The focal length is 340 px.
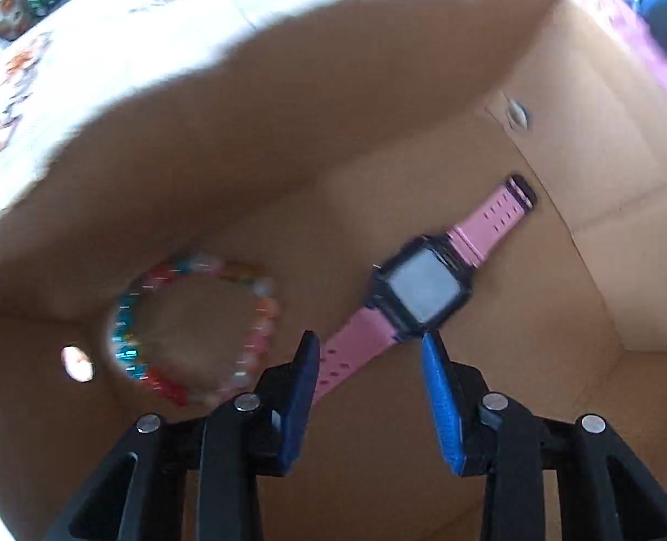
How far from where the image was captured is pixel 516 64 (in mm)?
139

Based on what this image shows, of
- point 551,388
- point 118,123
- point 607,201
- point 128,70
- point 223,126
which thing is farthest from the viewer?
point 128,70

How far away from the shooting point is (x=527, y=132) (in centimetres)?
16.2

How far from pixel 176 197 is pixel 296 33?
0.079 meters

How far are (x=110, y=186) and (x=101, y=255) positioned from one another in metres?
0.045

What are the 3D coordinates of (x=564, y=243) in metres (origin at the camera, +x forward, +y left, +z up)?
(0.172, -0.143, 0.016)

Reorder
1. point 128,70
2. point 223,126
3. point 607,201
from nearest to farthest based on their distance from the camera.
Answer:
point 223,126
point 607,201
point 128,70

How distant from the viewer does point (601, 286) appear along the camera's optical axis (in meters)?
0.164

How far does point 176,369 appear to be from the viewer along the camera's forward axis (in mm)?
156

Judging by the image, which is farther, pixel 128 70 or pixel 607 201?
pixel 128 70

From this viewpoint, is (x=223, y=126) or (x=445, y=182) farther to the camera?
(x=445, y=182)

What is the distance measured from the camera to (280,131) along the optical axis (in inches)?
4.71

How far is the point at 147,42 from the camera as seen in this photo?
193 millimetres

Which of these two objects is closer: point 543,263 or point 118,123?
point 118,123

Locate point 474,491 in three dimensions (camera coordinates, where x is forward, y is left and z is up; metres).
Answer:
(0.148, -0.076, -0.128)

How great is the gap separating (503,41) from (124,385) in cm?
26.4

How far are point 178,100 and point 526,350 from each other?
0.199 meters

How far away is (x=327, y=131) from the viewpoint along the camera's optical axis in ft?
0.436

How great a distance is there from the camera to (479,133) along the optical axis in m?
0.177

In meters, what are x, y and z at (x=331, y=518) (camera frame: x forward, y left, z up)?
(0.143, 0.005, -0.132)

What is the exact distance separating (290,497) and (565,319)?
7.30 inches

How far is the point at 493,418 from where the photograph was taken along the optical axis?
68mm

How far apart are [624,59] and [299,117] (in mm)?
143
